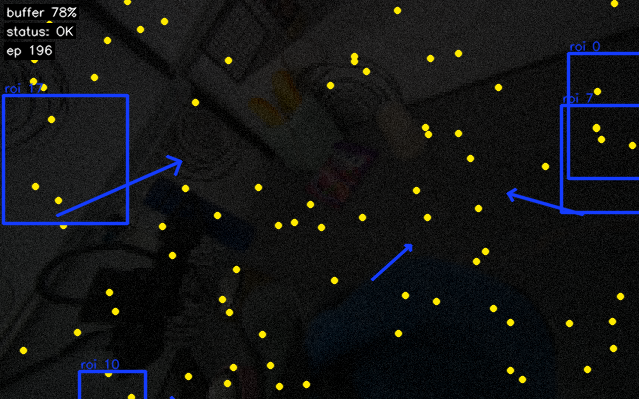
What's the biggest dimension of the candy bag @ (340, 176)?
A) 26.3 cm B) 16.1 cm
B) 16.1 cm
